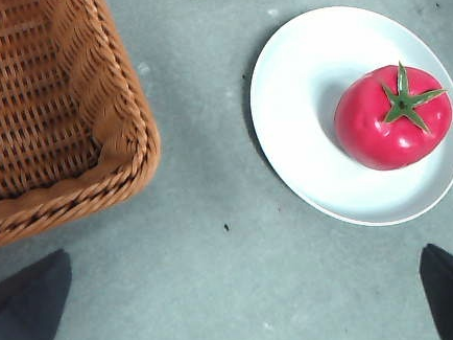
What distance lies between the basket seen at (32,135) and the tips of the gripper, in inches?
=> 9.9 inches
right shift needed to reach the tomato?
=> yes
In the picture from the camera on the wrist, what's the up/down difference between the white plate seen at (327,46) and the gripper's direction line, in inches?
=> up: 0.3 inches
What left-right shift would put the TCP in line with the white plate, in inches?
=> right: 2.6 inches
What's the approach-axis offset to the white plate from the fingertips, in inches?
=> 12.1 inches
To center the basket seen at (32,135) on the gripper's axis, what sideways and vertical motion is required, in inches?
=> left: 5.8 inches, down: 1.4 inches
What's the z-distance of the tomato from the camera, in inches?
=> 13.0 inches
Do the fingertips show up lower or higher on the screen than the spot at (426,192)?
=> lower
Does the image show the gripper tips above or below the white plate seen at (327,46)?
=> below
